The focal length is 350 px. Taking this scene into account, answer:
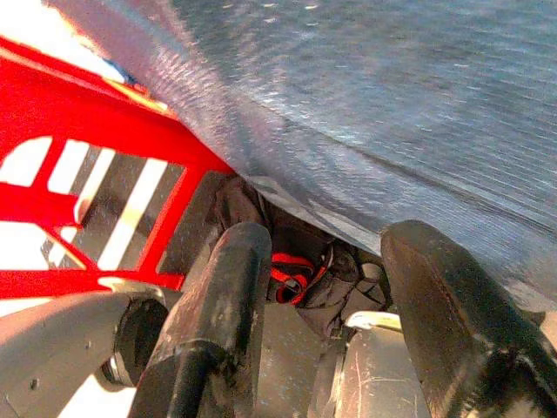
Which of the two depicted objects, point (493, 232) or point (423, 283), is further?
point (493, 232)

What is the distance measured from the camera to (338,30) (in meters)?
0.09

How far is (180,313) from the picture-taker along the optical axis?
2.55 inches

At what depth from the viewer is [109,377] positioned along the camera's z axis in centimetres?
33.5

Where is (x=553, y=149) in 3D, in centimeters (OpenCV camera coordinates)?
(7.0, -1.4, 8.9)

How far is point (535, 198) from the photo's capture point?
11.1 centimetres

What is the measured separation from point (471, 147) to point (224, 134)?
0.606 feet

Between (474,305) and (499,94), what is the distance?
0.05m

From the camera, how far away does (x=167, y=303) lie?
392 mm

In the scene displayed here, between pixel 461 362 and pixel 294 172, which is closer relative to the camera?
pixel 461 362

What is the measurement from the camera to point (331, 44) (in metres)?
0.10

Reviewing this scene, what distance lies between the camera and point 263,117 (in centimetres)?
18.0

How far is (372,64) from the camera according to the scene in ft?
0.32

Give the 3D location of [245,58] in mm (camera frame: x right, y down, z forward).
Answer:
(-13, -56, 134)

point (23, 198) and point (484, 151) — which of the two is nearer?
point (484, 151)

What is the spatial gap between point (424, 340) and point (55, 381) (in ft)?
0.93

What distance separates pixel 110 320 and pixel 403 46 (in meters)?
0.33

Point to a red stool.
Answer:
(104, 147)
